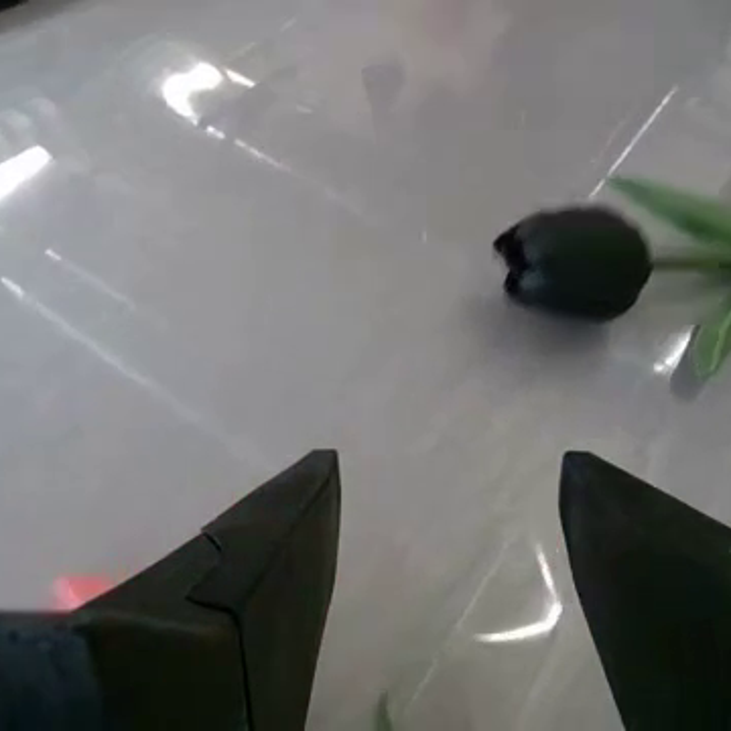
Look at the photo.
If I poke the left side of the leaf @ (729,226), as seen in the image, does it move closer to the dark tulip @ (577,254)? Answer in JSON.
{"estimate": "no"}

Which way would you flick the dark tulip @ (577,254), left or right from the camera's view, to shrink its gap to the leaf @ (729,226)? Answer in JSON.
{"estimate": "right"}

